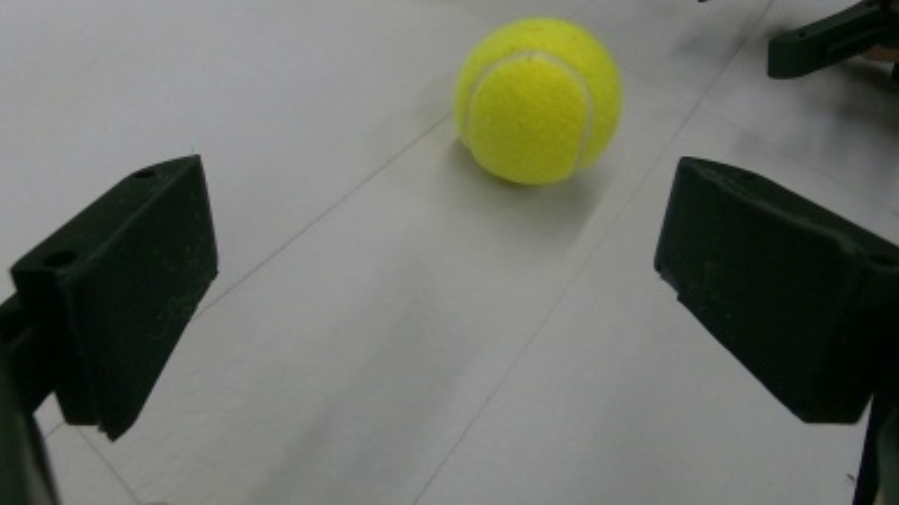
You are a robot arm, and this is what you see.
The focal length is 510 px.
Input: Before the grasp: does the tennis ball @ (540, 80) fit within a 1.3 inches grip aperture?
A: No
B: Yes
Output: A
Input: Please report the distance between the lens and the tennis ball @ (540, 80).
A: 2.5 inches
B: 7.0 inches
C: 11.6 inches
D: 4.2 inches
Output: B
